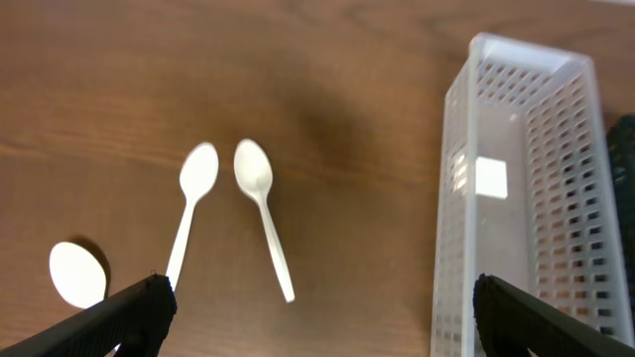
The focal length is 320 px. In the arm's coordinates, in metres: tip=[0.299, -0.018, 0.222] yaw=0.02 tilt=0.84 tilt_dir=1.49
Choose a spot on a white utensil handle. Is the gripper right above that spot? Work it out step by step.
White utensil handle: at (281, 268)
Going straight down, the gripper lands at: (291, 303)
Gap right in the image ≈ -0.011 m
Gap up in the image ≈ 0.032 m
Image right, in the arm's axes = (cos(yaw), sin(yaw)) = (cos(0.02), sin(0.02)) = (1.000, 0.020)
Image up, in the arm's axes = (-sin(yaw), cos(yaw)) = (-0.020, 1.000)
Move = gap right × image right + gap up × image up = -0.011 × (1.000, 0.020) + 0.032 × (-0.020, 1.000) = (-0.012, 0.032) m
Goal = tip + move = (0.299, -0.018) + (-0.012, 0.032) = (0.287, 0.014) m
Distance to move = √((-0.012)² + 0.032²) = 0.034 m
Lined up (within 0.02 m)? 0.034 ≥ 0.02, so no
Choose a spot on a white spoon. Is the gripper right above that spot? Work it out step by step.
White spoon: at (252, 168)
Going straight down, the gripper lands at: (291, 303)
Gap right in the image ≈ -0.047 m
Gap up in the image ≈ 0.136 m
Image right, in the arm's axes = (cos(yaw), sin(yaw)) = (cos(0.02), sin(0.02)) = (1.000, 0.020)
Image up, in the arm's axes = (-sin(yaw), cos(yaw)) = (-0.020, 1.000)
Move = gap right × image right + gap up × image up = -0.047 × (1.000, 0.020) + 0.136 × (-0.020, 1.000) = (-0.050, 0.135) m
Goal = tip + move = (0.299, -0.018) + (-0.050, 0.135) = (0.249, 0.117) m
Distance to move = √((-0.050)² + 0.135²) = 0.144 m
Lined up (within 0.02 m)? 0.144 ≥ 0.02, so no
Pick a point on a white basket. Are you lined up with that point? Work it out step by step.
White basket: at (528, 222)
Going straight down, the gripper lands at: (291, 303)
Gap right in the image ≈ 0.264 m
Gap up in the image ≈ 0.085 m
Image right, in the arm's axes = (cos(yaw), sin(yaw)) = (cos(0.02), sin(0.02)) = (1.000, 0.020)
Image up, in the arm's axes = (-sin(yaw), cos(yaw)) = (-0.020, 1.000)
Move = gap right × image right + gap up × image up = 0.264 × (1.000, 0.020) + 0.085 × (-0.020, 1.000) = (0.262, 0.090) m
Goal = tip + move = (0.299, -0.018) + (0.262, 0.090) = (0.561, 0.072) m
Distance to move = √(0.262² + 0.090²) = 0.277 m
Lined up (within 0.02 m)? 0.277 ≥ 0.02, so no
